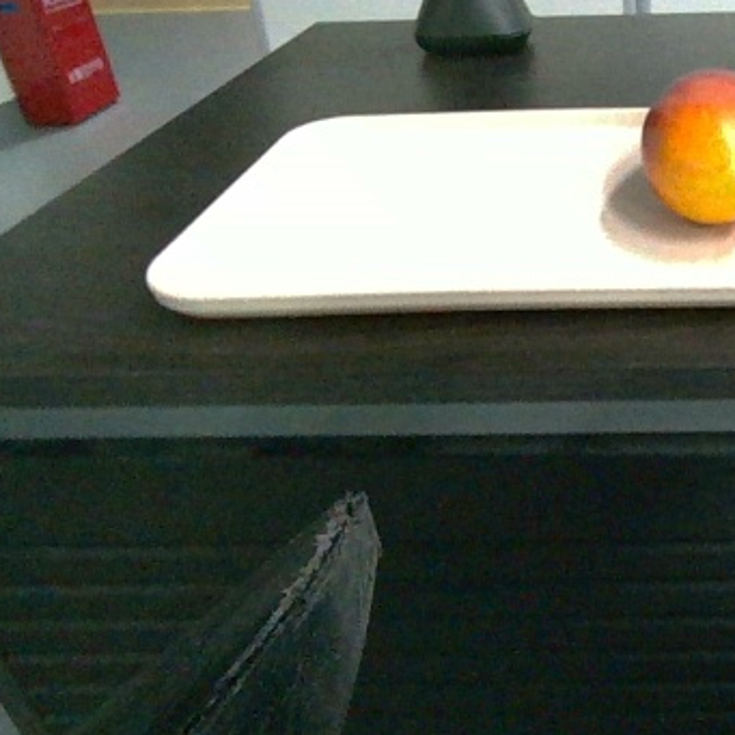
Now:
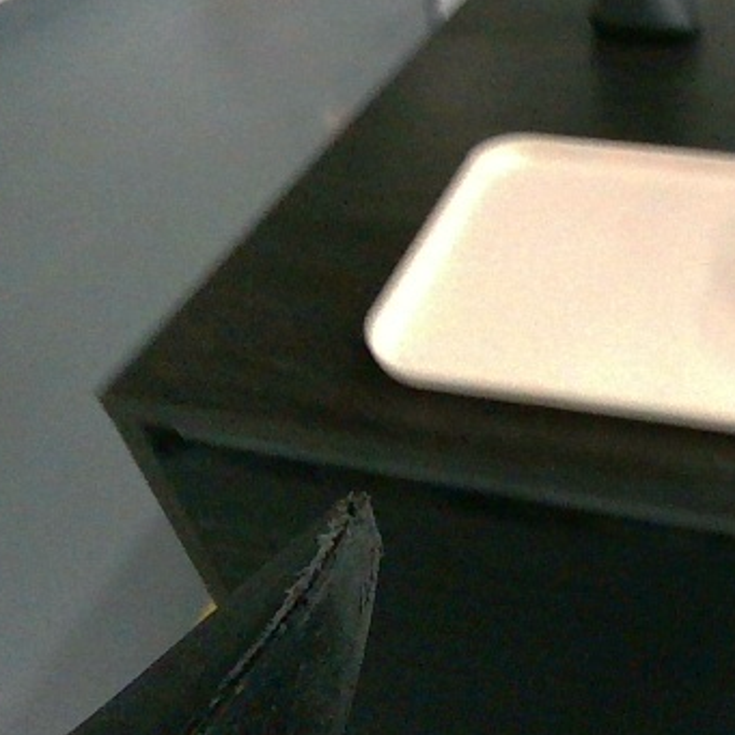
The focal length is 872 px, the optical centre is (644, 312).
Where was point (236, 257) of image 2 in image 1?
[4, 245]
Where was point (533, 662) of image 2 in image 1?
[388, 647]
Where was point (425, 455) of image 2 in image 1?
[219, 381]
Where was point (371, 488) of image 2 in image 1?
[160, 439]
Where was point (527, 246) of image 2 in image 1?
[345, 200]
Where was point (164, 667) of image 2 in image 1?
on the gripper
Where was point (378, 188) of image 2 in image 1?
[181, 179]
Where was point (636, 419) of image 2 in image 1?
[468, 317]
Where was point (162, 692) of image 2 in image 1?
on the gripper
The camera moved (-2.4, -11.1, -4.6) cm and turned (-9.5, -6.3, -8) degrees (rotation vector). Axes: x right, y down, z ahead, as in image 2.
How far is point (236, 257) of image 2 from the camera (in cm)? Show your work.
Same point in image 1: (4, 245)
Lens distortion: too large to triangulate
Depth by eye ≈ 47.5 cm
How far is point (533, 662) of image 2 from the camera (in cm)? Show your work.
Same point in image 1: (388, 647)
Lens distortion: small
Without the rotation = (388, 647) rotated by (9.5, 6.3, 8) degrees = (467, 454)
Shift in y = 454 − 662 = -208 px
Pixels from centre = 454 − 312 = 142 px
Depth = (focal length × move down − pixels from centre × move ahead) ÷ shift = (872 × (-11.1) − 142 × (-4.6)) ÷ (-208) = (-9679.2 − (-653.2)) ÷ (-208) = -9026 ÷ (-208) = 43.4 cm
